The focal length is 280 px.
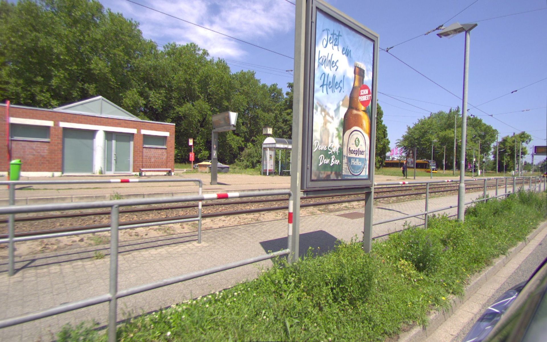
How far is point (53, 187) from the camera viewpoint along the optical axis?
1050cm

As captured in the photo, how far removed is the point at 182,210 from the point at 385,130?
5984 cm

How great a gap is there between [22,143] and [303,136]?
16691mm

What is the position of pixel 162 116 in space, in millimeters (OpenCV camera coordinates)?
(-18810, -8599, 49601)

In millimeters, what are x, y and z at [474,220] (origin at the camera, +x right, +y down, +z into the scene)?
(4283, 1062, 5917)

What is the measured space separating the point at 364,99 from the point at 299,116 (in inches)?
44.9

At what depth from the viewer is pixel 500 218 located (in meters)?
6.42

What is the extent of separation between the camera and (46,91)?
3329 centimetres

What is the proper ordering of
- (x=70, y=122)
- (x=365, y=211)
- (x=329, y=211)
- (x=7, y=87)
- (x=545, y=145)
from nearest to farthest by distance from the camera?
(x=365, y=211) < (x=329, y=211) < (x=70, y=122) < (x=545, y=145) < (x=7, y=87)

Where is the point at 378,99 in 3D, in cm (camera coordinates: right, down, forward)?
(137, -82, 357)

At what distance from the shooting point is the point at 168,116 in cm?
5059

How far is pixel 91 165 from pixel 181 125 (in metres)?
41.6

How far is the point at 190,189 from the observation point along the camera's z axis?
1077 centimetres

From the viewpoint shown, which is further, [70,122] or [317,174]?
[70,122]

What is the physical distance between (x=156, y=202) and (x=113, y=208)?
1371 mm

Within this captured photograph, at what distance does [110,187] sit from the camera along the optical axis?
35.9 ft

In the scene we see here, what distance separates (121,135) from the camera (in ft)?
55.1

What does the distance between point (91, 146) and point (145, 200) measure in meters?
9.38

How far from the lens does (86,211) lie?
764cm

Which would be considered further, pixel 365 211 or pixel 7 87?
pixel 7 87

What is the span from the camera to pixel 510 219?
663cm

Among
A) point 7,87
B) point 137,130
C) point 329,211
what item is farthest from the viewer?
point 7,87

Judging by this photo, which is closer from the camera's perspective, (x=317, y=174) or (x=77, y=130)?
(x=317, y=174)
